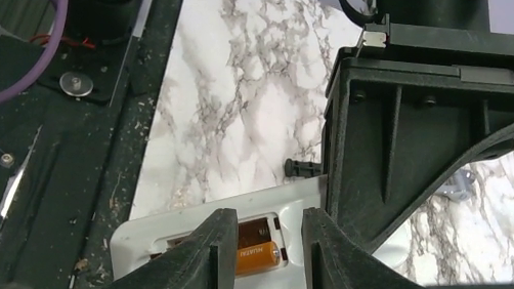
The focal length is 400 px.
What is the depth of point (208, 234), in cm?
11.2
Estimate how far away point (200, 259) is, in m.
0.093
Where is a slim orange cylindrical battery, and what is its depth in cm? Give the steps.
Location: (261, 257)
Edge pixels: (253, 246), (259, 270)
Span in pixels = √((259 − 253)² + (270 − 246)²) = 25 px
Physical span ≈ 1.0 cm
Distance = focal length × physical span ÷ span in pixels = 400 × 1.0 ÷ 25 = 16.0 cm
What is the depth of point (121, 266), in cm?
17.2
